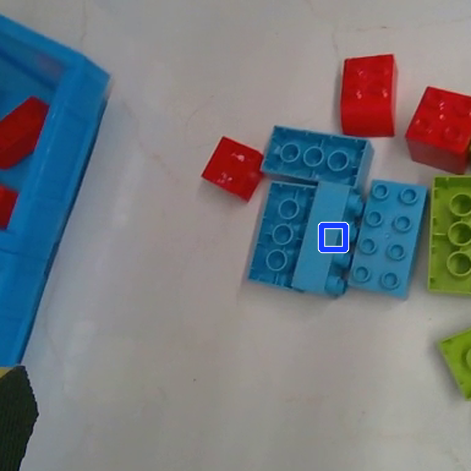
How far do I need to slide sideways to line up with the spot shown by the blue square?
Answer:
Right 3.8 cm.
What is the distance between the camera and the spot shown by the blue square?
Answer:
26.8 cm.
